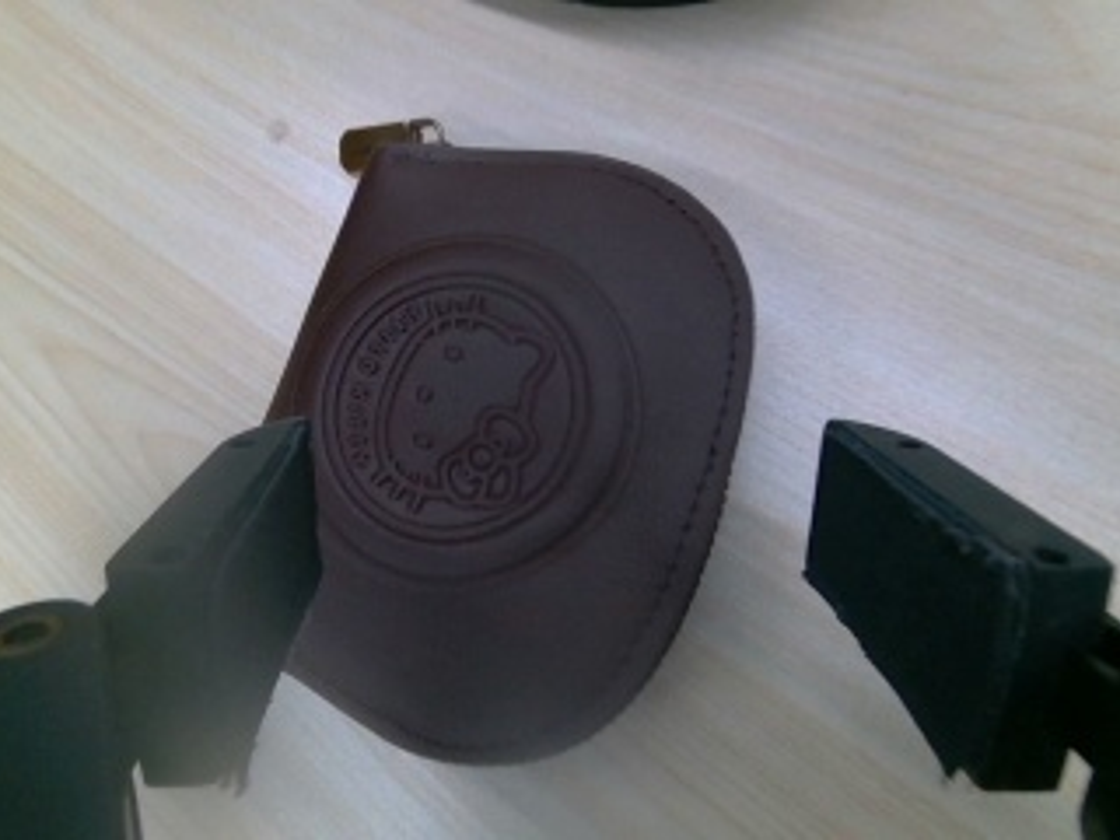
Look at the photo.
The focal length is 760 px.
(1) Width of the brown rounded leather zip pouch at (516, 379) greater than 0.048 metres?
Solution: yes
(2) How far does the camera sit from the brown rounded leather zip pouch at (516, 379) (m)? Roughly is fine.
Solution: 0.13
